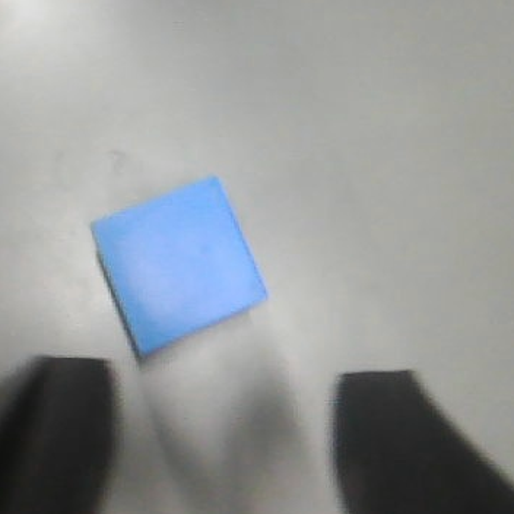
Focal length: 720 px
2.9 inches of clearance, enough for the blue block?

Yes.

